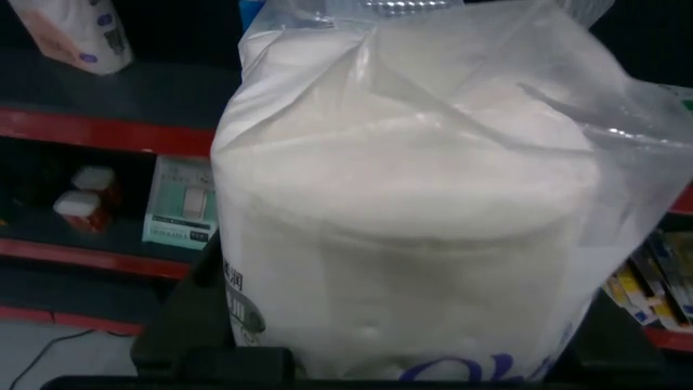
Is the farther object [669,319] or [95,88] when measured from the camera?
[669,319]

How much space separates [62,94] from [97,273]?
2.944 ft

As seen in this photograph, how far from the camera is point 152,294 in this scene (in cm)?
115.6

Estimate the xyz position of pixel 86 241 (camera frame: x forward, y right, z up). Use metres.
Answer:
(0.830, -0.609, -0.106)

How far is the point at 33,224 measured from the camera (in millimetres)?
863

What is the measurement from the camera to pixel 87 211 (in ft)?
2.642

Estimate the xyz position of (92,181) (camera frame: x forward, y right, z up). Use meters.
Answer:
(0.848, -0.607, 0.035)

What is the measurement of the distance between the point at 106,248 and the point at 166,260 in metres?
0.148

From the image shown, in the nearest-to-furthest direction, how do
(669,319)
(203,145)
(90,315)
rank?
(203,145) < (669,319) < (90,315)

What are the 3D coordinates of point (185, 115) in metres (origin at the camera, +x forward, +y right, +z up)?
(0.474, -0.214, 0.108)

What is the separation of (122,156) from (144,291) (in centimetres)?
48.7

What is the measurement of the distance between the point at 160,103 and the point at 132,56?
0.136 meters

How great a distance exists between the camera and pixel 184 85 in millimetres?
515

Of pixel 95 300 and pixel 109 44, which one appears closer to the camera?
pixel 109 44

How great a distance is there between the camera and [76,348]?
114.9 centimetres

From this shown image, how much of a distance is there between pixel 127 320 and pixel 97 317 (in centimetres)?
9.7

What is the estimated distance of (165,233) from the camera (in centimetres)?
82.0

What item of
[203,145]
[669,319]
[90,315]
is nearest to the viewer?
[203,145]

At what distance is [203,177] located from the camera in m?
0.826

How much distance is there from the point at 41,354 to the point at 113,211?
26.88 inches

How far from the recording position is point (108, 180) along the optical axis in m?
0.857

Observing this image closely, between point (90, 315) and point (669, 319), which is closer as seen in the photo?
point (669, 319)

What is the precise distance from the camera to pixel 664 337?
0.748 meters
